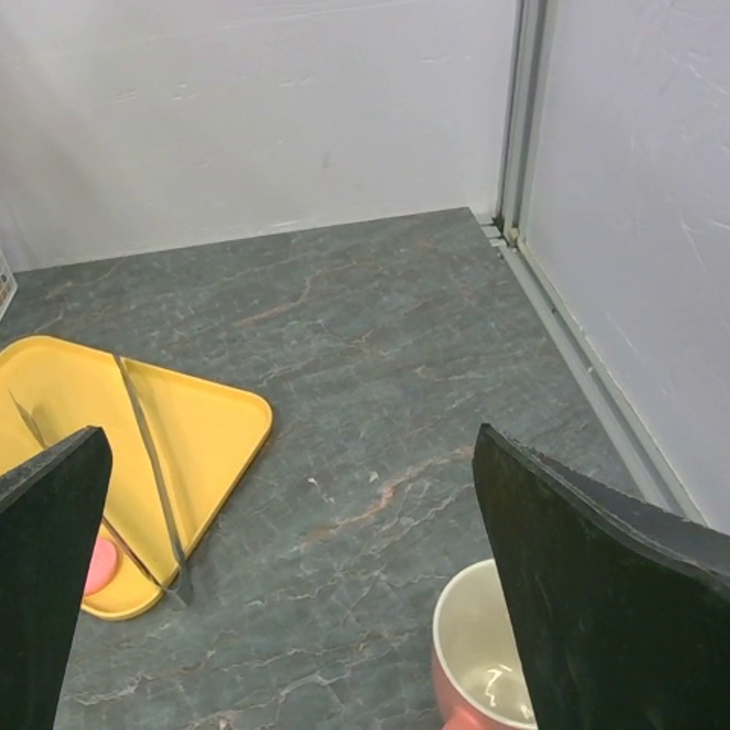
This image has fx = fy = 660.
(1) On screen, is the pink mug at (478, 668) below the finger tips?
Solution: yes
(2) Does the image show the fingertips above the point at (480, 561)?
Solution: yes
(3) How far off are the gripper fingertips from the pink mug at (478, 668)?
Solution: roughly 0.30m
